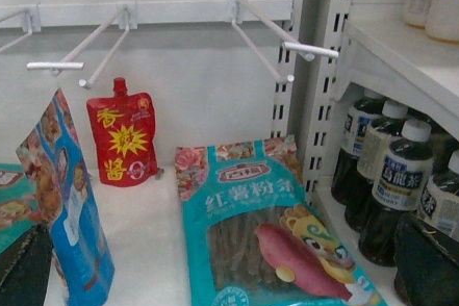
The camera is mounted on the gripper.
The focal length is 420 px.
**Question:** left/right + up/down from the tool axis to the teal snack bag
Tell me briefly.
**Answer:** Roughly 100 millimeters to the right and 270 millimeters down.

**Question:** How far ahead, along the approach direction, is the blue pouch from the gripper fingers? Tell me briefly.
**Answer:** Around 266 millimeters forward.

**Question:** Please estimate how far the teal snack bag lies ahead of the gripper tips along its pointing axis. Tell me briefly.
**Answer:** About 269 millimeters.

